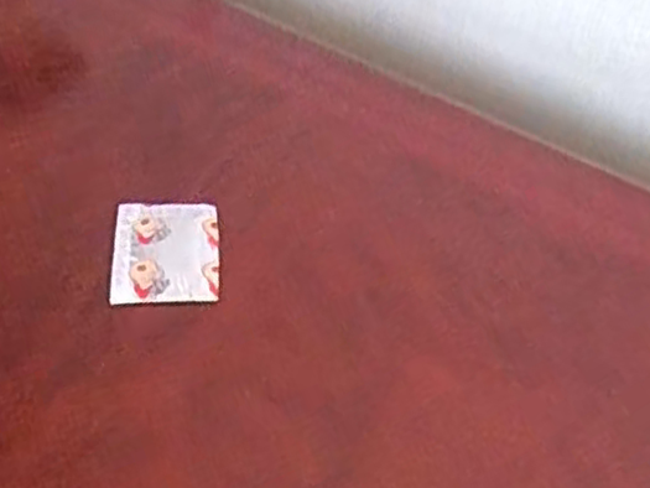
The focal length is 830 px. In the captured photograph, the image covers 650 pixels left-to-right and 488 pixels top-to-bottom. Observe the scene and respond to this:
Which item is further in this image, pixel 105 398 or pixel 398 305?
pixel 398 305

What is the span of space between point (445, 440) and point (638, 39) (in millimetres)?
279

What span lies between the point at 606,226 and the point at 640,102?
0.393ft

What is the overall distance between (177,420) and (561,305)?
0.16 m

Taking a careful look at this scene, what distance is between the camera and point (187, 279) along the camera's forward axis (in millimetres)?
338

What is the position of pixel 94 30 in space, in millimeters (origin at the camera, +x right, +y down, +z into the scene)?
(-144, -134, 524)

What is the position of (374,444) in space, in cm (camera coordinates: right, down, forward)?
(1.7, 7.1, 29.4)

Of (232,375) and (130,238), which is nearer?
(232,375)

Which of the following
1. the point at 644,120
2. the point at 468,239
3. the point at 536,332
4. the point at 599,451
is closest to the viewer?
the point at 599,451

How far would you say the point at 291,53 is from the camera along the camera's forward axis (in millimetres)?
497

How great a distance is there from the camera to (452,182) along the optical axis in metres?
0.40

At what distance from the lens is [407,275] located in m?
0.36

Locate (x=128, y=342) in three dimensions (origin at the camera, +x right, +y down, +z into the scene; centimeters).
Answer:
(-7.5, 3.7, 31.8)

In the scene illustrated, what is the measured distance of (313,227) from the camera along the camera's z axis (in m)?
0.38

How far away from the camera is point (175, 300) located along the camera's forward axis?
333mm

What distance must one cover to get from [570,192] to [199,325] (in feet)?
0.64

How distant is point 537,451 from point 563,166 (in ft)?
0.60

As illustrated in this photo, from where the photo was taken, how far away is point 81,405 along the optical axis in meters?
0.29

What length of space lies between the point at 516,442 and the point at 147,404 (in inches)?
5.17

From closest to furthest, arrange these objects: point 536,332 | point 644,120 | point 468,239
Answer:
point 536,332
point 468,239
point 644,120

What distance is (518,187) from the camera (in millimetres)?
401

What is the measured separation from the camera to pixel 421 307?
0.34 meters
